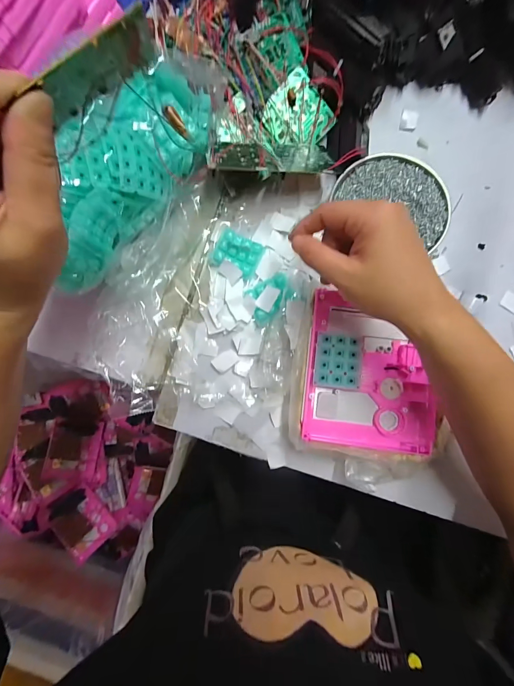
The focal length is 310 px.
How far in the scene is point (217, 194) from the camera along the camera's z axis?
387 millimetres

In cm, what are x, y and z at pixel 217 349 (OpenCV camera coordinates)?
(-4.8, 0.8, 38.3)

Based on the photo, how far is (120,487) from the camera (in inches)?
36.66

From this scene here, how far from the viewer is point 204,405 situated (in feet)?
1.23

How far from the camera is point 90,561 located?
2.921 ft

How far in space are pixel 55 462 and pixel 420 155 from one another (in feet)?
3.50

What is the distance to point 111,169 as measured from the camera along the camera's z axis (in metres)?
0.29

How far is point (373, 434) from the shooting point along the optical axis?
33.1 cm

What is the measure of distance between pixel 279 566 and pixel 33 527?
1033mm

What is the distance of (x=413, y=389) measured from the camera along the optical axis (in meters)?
0.33

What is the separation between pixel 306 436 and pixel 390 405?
3.89 inches

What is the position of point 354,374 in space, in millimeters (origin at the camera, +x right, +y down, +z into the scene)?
(104, 33, 330)

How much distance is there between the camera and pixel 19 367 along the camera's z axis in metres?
0.23

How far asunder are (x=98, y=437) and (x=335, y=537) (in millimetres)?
762

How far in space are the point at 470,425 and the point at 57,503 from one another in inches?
40.08

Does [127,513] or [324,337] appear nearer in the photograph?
[324,337]

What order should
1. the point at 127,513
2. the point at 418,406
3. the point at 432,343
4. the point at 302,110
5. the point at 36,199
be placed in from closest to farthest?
the point at 36,199 < the point at 432,343 < the point at 418,406 < the point at 302,110 < the point at 127,513

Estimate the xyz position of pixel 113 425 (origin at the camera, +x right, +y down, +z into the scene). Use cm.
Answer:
(-44.3, 25.2, 95.7)

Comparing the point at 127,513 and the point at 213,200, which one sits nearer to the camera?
the point at 213,200

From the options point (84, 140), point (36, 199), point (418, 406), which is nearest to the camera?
point (36, 199)

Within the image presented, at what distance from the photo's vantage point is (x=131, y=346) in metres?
0.37

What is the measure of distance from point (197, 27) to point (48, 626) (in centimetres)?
109.8

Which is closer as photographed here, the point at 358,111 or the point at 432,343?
the point at 432,343
